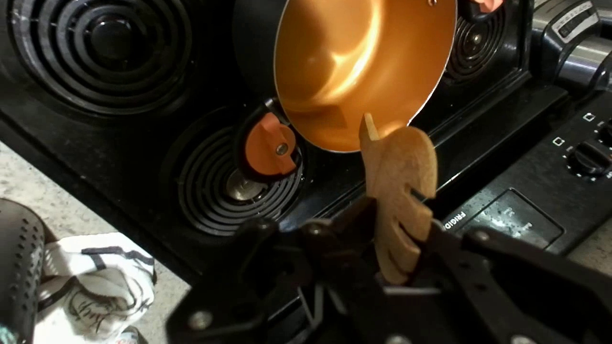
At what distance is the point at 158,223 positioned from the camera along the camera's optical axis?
1.547 feet

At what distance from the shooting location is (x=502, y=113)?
0.68 m

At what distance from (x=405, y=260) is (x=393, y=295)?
44mm

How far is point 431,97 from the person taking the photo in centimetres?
62.7

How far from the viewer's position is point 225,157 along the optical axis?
0.46 meters

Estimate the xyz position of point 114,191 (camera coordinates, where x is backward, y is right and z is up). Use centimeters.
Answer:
(-41.9, -23.2, -2.2)

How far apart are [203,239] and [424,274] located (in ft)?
1.51

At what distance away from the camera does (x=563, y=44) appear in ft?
2.20

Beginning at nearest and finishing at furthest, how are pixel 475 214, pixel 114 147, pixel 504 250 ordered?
pixel 504 250 → pixel 114 147 → pixel 475 214

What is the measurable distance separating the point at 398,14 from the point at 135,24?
12.43 inches

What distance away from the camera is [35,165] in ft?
1.18

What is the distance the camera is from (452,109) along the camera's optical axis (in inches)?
26.40

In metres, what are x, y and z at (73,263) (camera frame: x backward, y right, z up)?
(-0.463, -0.310, -0.119)

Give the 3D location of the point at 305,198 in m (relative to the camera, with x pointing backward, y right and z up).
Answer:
(-0.591, -0.006, -0.043)

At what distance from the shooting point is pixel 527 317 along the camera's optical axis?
0.08 m

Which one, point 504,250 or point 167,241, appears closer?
point 504,250

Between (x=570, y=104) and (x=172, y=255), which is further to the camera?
(x=570, y=104)

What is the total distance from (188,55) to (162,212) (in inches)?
8.26

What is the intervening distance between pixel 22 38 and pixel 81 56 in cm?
4.3

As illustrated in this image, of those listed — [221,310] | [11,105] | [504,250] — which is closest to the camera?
[221,310]

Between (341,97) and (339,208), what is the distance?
0.710 ft

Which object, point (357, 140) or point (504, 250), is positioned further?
point (357, 140)

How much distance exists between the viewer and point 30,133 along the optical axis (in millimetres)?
348
